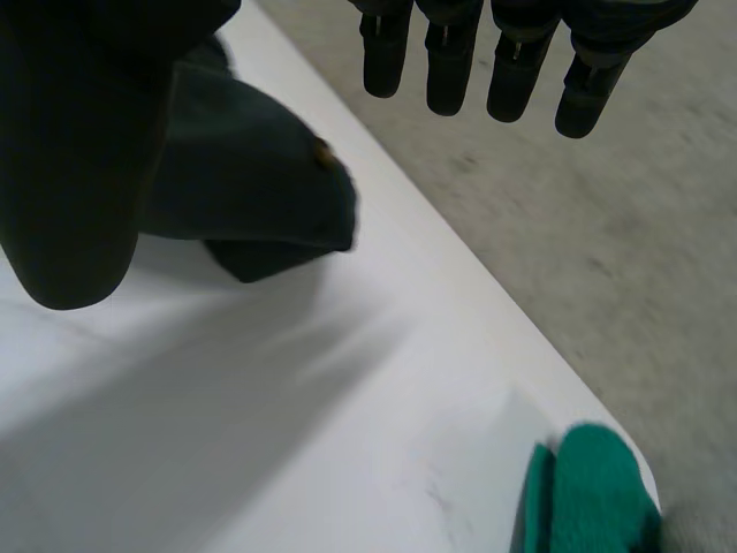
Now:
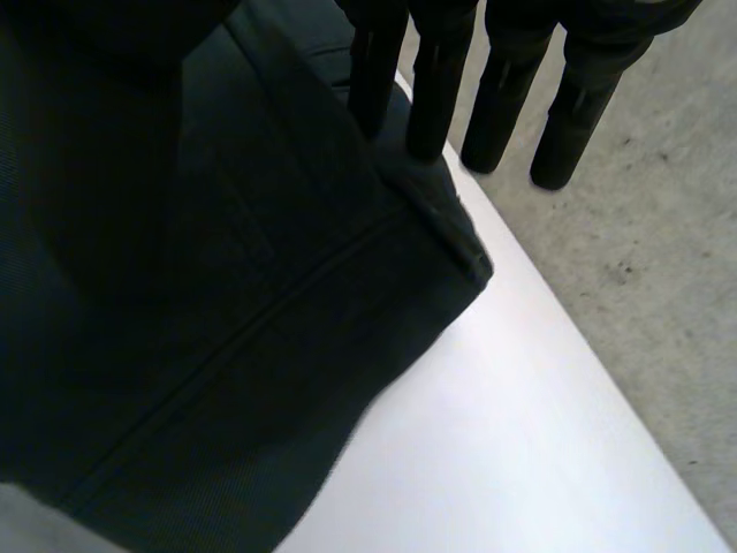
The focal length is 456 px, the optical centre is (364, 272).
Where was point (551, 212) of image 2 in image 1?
[406, 121]
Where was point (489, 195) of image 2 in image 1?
[356, 113]
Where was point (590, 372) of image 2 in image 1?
[449, 245]
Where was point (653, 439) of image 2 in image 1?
[502, 288]
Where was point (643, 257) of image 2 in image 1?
[478, 148]
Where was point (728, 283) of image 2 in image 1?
[537, 159]
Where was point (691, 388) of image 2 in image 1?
[522, 244]
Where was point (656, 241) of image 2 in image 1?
[486, 133]
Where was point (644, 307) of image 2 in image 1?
[484, 188]
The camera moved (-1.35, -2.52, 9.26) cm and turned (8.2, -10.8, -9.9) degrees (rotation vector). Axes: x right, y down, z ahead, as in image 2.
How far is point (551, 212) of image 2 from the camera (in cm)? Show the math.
In image 1: (406, 121)
Lens distortion: small
With the camera's turn undone = (406, 121) rotated by (-8.2, 10.8, 9.9) degrees = (512, 203)
Shift in x = 512 - 551 = -39 px
Pixels from centre = 512 - 364 = 148 px
Depth = (focal length * move right - pixels from centre * move ahead) / shift = (456 * (-1.35) - 148 * 9.26) / (-39) = (-615.6 - 1370.48) / (-39) = -1986.08 / (-39) = 50.9 cm
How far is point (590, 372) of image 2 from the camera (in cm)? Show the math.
In image 1: (449, 245)
Lens distortion: small
With the camera's turn undone = (449, 245) rotated by (-8.2, 10.8, 9.9) degrees = (540, 334)
Shift in x = 540 - 590 = -50 px
Pixels from centre = 540 - 364 = 176 px
Depth = (focal length * move right - pixels from centre * move ahead) / shift = (456 * (-1.35) - 176 * 9.26) / (-50) = (-615.6 - 1629.76) / (-50) = -2245.36 / (-50) = 44.9 cm
